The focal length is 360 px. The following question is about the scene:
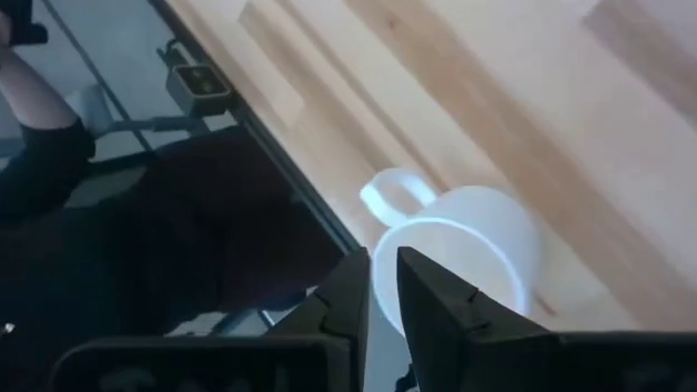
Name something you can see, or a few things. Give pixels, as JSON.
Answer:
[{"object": "handle", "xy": [387, 196]}]

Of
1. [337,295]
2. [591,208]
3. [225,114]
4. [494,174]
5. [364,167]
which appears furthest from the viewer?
[225,114]

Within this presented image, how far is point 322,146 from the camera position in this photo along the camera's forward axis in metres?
0.329

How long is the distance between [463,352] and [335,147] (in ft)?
0.893

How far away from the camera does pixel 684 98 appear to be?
18.8 centimetres

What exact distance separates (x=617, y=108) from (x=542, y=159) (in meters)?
0.048

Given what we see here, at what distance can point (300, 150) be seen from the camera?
34.6 cm

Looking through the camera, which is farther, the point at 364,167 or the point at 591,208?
the point at 364,167

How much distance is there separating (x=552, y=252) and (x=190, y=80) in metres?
0.335

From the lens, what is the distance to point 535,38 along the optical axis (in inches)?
8.53

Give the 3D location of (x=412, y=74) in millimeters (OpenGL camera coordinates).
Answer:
(47, 89, -265)

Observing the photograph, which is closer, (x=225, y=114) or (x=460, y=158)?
(x=460, y=158)

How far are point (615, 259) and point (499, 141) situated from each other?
0.335 feet

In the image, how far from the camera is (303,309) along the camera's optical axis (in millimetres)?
67

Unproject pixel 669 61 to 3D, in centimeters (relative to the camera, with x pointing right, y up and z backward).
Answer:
(16.7, 7.0, -18.7)

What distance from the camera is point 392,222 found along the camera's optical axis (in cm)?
21.7

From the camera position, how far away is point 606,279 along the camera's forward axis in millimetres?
230

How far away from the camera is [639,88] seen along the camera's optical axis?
19.6 centimetres
